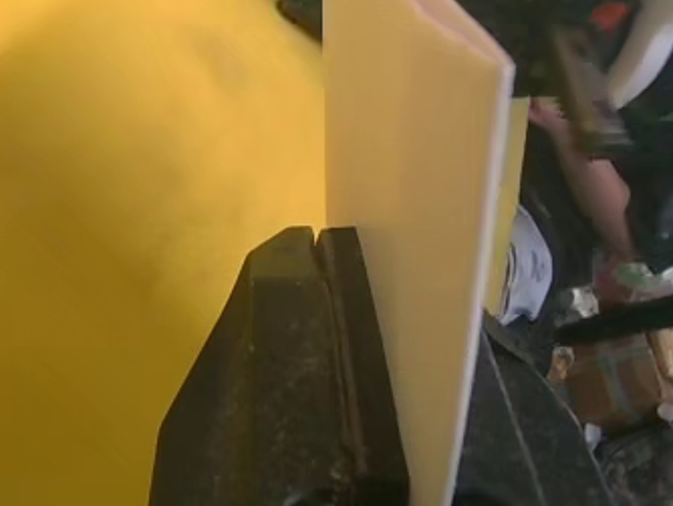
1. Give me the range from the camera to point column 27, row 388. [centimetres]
Estimated at 10.6 centimetres.
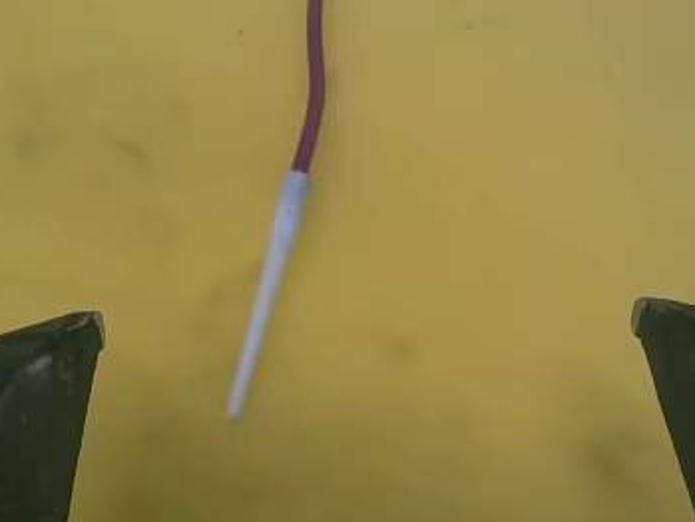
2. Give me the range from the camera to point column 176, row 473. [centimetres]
Estimated at 11.4 centimetres.
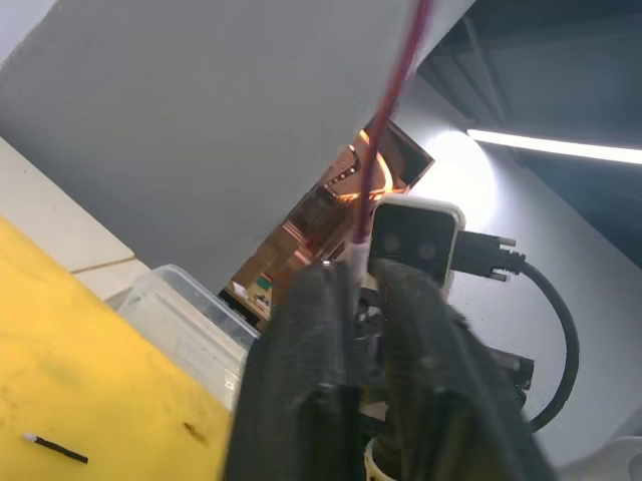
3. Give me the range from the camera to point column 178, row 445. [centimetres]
Estimated at 32.8 centimetres.
